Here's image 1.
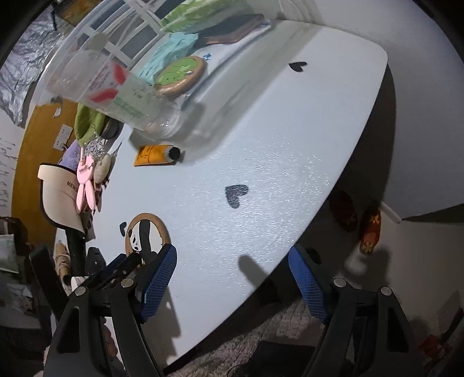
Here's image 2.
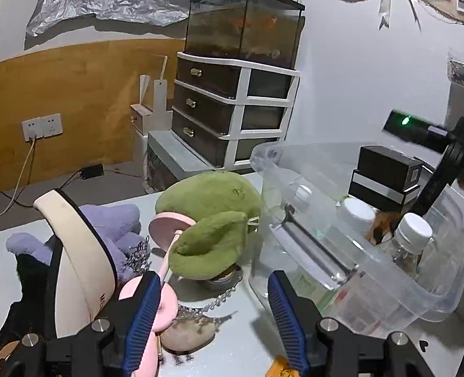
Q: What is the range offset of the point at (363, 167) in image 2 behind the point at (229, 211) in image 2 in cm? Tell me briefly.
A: The point at (363, 167) in image 2 sits 7.8 centimeters further back.
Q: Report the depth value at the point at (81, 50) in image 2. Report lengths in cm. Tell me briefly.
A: Close to 69.9 centimeters.
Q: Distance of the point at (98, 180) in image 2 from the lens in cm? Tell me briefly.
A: 86.6 centimeters.
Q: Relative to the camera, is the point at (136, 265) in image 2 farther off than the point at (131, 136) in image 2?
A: No
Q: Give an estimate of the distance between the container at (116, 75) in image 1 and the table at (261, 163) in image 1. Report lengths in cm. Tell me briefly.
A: About 19.6 centimeters apart.
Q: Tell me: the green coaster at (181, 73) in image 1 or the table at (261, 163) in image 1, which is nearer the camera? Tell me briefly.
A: The closer one is the table.
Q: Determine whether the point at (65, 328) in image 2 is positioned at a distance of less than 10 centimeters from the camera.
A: No
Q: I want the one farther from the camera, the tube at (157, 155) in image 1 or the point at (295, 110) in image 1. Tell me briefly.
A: It's the tube at (157, 155) in image 1.
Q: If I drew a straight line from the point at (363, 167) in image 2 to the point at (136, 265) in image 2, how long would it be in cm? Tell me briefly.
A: Straight line: 39.9 centimeters.
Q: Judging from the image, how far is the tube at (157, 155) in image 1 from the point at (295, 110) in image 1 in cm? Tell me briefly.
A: About 18.5 centimeters apart.
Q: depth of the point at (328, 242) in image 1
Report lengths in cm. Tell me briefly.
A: The point at (328, 242) in image 1 sits about 77.3 centimeters away.
